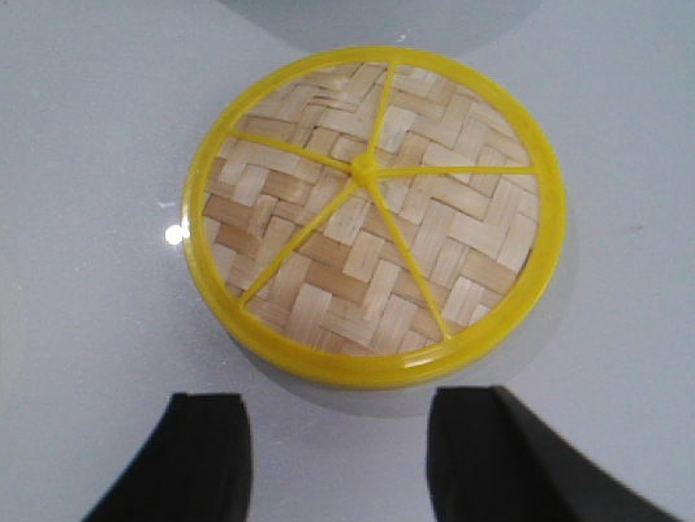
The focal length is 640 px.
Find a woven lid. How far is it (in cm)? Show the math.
Pixel: (374, 197)
Endpoints: (184, 216), (562, 216)
Apparent size = 562 - 184 = 378 px
Physical size: about 21.9 cm
Distance from the camera = focal length * physical size / apparent size = 640 * 21.9 / 378 = 37.1 cm
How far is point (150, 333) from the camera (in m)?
0.37
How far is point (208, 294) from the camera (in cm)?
36.3
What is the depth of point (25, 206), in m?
0.42
